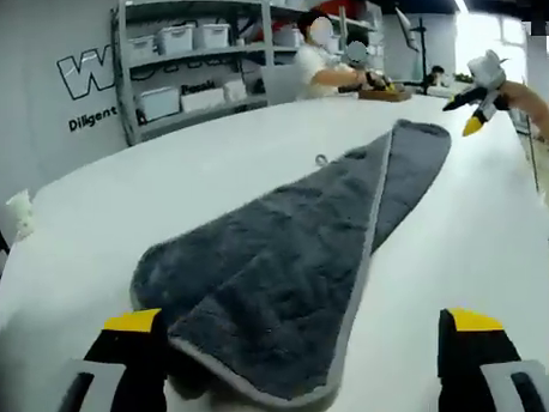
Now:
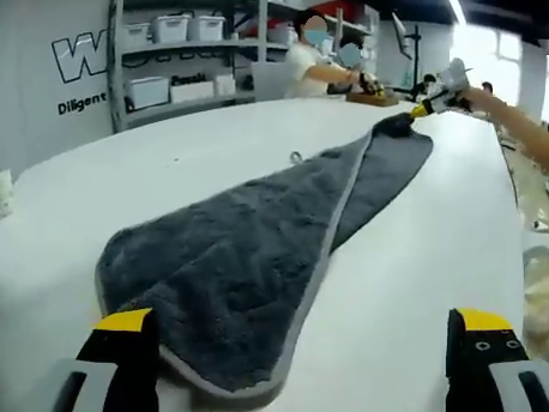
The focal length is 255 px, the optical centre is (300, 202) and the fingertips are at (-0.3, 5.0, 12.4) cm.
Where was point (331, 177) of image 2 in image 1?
[361, 179]
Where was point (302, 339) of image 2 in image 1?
[352, 343]
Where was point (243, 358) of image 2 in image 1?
[297, 366]
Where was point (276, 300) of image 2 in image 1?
[324, 306]
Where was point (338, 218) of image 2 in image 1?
[375, 220]
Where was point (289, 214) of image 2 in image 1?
[327, 219]
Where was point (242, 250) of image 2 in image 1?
[285, 259]
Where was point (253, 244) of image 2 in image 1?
[294, 252]
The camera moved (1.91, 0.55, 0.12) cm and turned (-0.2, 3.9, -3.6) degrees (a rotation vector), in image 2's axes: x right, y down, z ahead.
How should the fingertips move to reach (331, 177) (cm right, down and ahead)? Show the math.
In image 1: (361, 179)
Lens distortion: too large to triangulate
Depth ~ 37.0 cm
Right of the camera = (x - centre x) * depth / focal length = (331 - 300) * 37.0 / 255 = 4.5 cm
Down from the camera = (y - centre y) * depth / focal length = (177 - 202) * 37.0 / 255 = -3.6 cm
Offset = (right, down, depth) - fingertips = (4.5, -3.6, 37.0) - (-0.3, 5.0, 12.4) = (4.8, -8.6, 24.6) cm
Is that point where the fingertips would close? no
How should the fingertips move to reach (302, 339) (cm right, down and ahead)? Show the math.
In image 1: (352, 343)
Lens distortion: too large to triangulate
Depth ~ 15.9 cm
Right of the camera ~ 0.1 cm
Down from the camera ~ 9.6 cm
Offset = (right, down, depth) - fingertips = (0.1, 9.6, 15.9) - (-0.3, 5.0, 12.4) = (0.4, 4.6, 3.5) cm
Is that point where the fingertips would close? no
